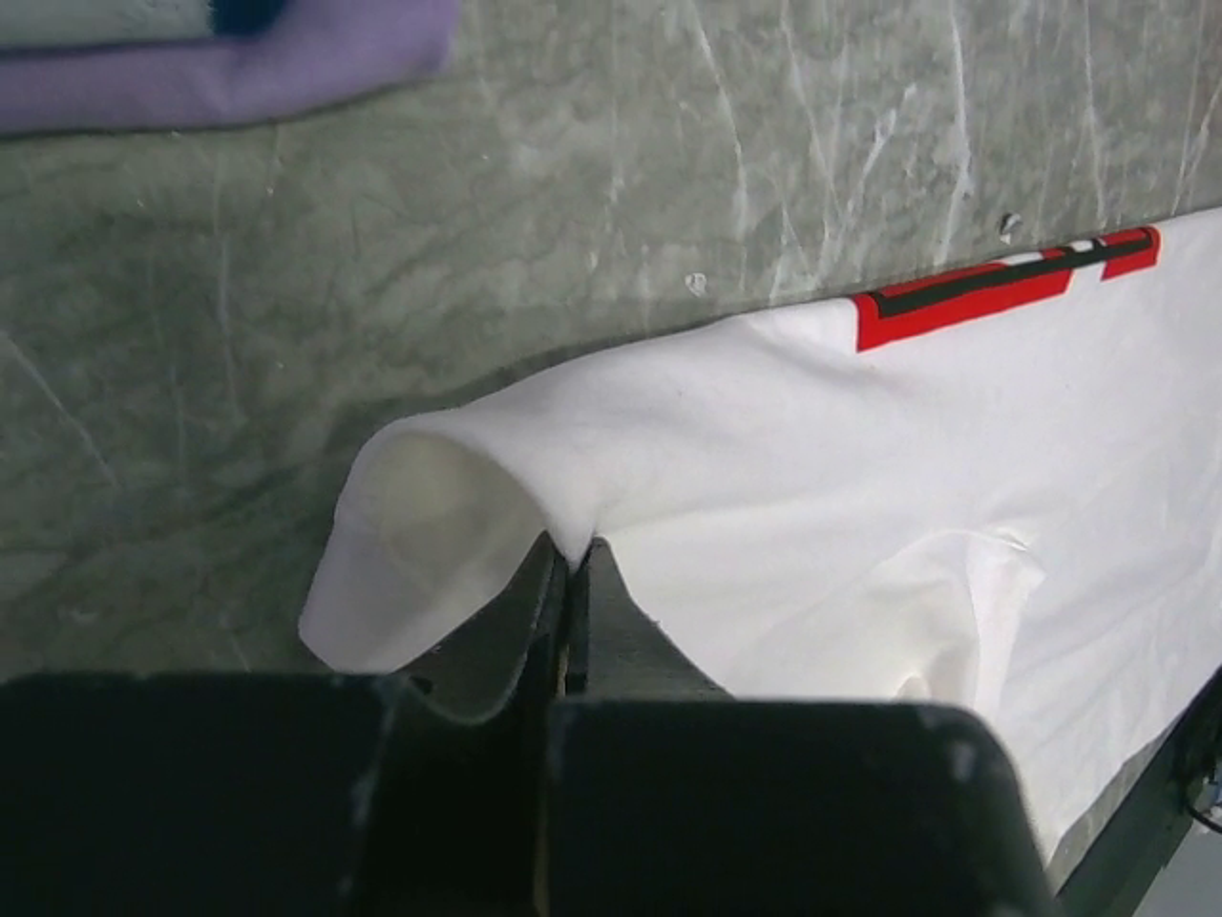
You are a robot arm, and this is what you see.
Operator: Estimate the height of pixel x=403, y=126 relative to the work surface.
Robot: Its height is 0mm.
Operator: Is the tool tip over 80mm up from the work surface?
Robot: No
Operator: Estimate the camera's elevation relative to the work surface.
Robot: The camera is at 157mm.
